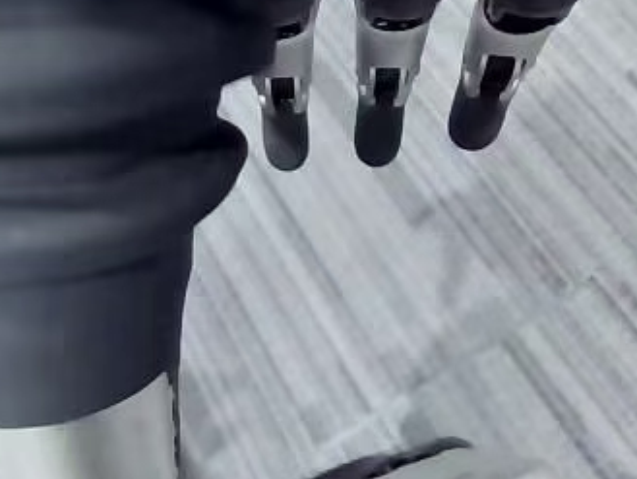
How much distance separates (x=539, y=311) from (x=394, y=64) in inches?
18.11

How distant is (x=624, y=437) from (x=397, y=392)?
20.0cm

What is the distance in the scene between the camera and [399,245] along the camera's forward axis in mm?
619

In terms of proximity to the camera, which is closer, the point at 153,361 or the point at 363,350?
the point at 153,361

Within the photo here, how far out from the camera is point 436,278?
598 millimetres

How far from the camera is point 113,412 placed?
64mm

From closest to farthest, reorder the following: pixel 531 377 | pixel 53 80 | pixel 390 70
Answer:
pixel 53 80 → pixel 390 70 → pixel 531 377

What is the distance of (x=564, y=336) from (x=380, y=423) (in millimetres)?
192

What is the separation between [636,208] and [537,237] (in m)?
0.09

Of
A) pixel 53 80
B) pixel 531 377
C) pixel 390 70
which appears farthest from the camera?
pixel 531 377

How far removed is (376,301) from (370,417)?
11.8 cm

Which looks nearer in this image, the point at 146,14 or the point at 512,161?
the point at 146,14

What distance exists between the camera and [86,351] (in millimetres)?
58

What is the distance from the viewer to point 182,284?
6.6 centimetres

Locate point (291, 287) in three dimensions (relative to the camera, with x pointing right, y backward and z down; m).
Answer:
(-0.029, -0.632, 0.053)

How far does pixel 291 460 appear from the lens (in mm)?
569

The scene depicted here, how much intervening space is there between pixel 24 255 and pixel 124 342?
1.4 cm

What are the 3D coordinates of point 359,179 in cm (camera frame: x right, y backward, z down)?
(4.5, -65.7, -6.5)

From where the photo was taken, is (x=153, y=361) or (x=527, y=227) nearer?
(x=153, y=361)

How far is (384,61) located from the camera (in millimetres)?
160

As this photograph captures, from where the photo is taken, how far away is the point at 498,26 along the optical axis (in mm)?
118

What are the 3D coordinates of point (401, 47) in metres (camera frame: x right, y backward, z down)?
(0.021, -0.156, -0.049)

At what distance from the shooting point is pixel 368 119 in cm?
18.5
